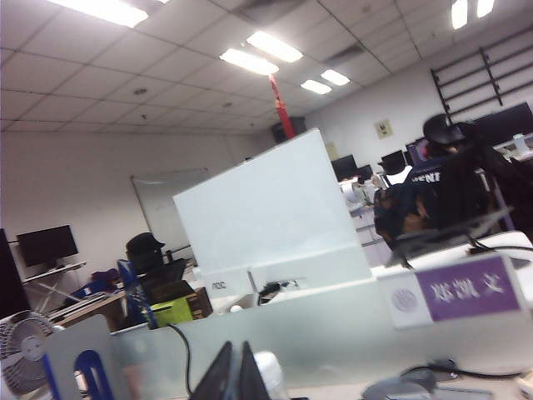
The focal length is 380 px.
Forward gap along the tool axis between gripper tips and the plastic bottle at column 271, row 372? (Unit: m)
0.163 meters

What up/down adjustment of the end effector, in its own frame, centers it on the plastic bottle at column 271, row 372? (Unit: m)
down by 0.251 meters

